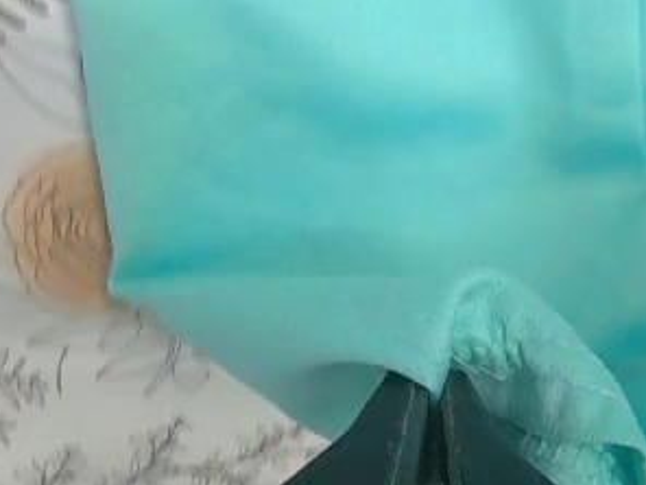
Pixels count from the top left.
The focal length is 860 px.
What is the depth separation between the spot at pixel [457, 448] and the spot at pixel [49, 389], the farther of the two? Give it in meters. Just the number.
0.11

is the spot at pixel [20, 178] further away than 0.3 metres from cam
Write 1 for yes and 0 for no.
0

So how far is the spot at pixel [601, 175] from the spot at pixel [20, 178]? Give it in meters. Just the number.
0.14

What is the distance between the camera and the spot at pixel [297, 199]? Give it in meters. Just the number.
0.21

What's the camera's distance to the spot at pixel [601, 175]? Give it in meters. Just the number.
0.22

